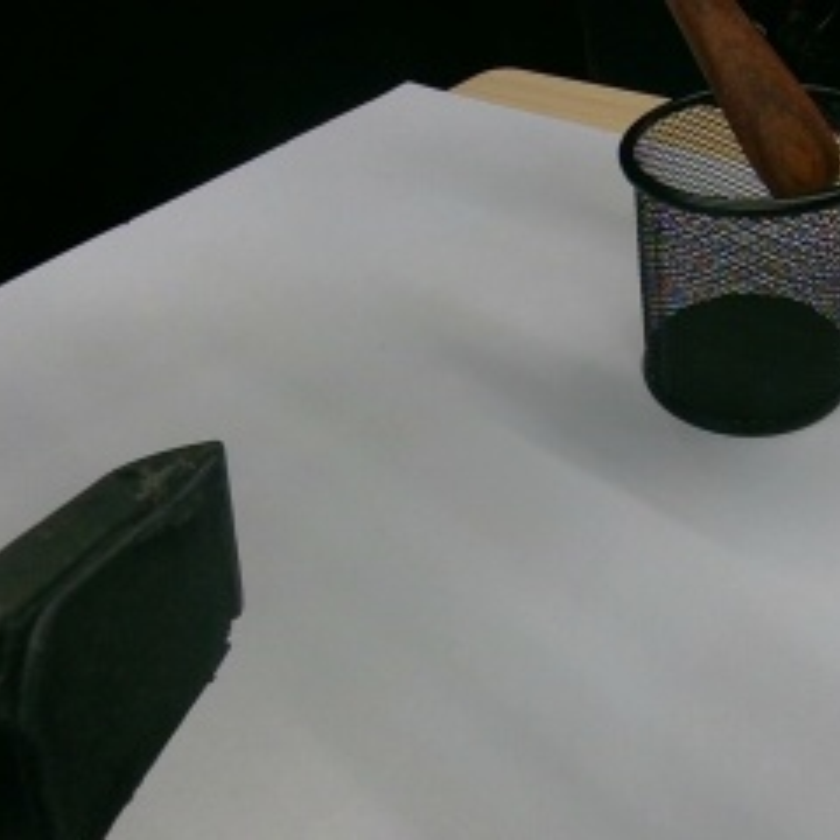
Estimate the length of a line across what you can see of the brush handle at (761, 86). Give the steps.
True size ≈ 2.1 cm
Endpoints: (723, 107), (788, 72)
Size in pixels = √((788 − 723)² + (107 − 72)²) = 74 px
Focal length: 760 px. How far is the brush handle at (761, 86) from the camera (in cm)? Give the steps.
Distance = focal length × true size / size in pixels = 760 × 2.1 / 74 = 21.6 cm
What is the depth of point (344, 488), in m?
0.295
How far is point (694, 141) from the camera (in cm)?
27.6
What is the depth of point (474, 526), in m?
0.273
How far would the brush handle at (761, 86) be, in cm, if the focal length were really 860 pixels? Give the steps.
Distance = focal length × true size / size in pixels = 860 × 2.1 / 74 = 24.4 cm
